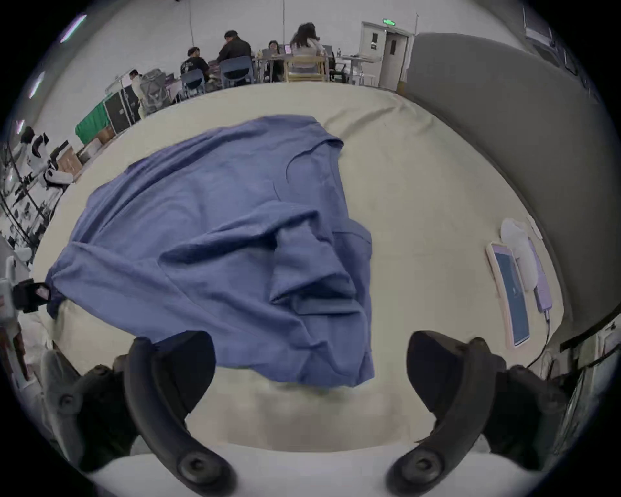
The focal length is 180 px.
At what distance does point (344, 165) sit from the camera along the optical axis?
10.02 inches

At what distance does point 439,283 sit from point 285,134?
12.99 inches

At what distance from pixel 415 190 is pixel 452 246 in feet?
0.33

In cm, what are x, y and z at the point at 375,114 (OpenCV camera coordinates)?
(19.2, -39.4, 42.5)

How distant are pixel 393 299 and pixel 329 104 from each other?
0.58 m

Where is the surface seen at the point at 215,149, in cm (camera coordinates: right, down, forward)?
(-17.3, -18.1, 27.4)

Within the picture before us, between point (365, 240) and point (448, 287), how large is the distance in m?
0.11

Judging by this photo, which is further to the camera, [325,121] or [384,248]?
[325,121]

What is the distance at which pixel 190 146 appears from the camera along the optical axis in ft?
0.90

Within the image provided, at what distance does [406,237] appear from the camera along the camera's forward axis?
0.620 feet

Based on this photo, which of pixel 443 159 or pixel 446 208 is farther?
pixel 443 159

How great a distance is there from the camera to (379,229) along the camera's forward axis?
19.2 cm

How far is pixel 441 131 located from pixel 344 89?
51.9 cm

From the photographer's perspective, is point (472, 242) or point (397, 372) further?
point (472, 242)

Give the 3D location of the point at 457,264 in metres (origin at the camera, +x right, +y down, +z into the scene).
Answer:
(0.175, 0.019, 0.173)

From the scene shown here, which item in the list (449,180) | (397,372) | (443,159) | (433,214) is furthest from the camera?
(443,159)

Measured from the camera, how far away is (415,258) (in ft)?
0.57

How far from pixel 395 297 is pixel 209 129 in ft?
1.61

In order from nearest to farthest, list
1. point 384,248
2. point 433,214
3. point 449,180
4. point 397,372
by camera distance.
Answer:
point 397,372 < point 384,248 < point 433,214 < point 449,180

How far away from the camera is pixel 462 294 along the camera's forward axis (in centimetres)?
15.4

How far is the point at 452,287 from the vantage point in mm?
158

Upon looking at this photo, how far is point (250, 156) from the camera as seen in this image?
0.848 ft

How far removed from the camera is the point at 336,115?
38.6 centimetres
